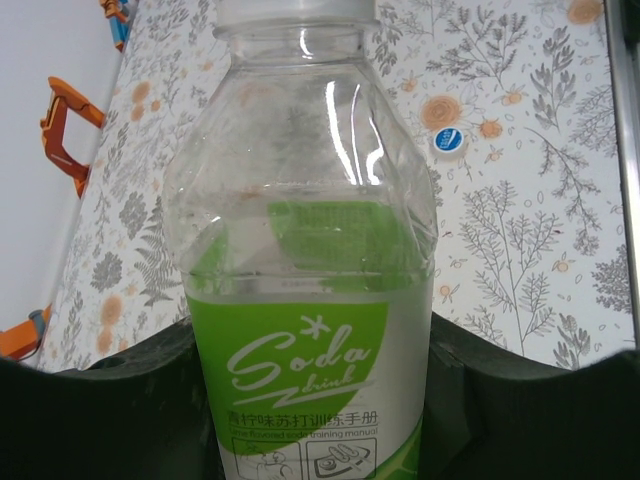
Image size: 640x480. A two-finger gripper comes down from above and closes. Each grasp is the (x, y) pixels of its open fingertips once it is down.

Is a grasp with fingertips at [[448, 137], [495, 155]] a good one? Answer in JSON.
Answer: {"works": false, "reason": "finger_hits_object"}

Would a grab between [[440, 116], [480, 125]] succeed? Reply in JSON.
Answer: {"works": false, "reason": "misses"}

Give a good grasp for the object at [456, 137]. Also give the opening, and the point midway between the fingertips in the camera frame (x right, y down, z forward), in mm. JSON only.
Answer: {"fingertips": [[429, 140], [470, 149]], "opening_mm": 42, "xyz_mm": [133, -96, 390]}

